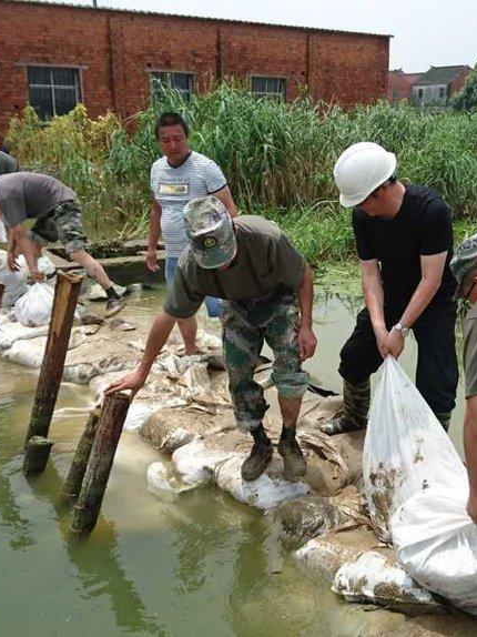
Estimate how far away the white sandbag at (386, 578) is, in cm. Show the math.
Endpoints: (332, 582), (442, 604)
True size ≈ 39.4 cm
Apparent size = sqrt((442 - 332)^2 + (604 - 582)^2) = 112 px
Focal length ≈ 680 px
Depth = focal length * true size / apparent size = 680 * 39.4 / 112 = 239.2 cm
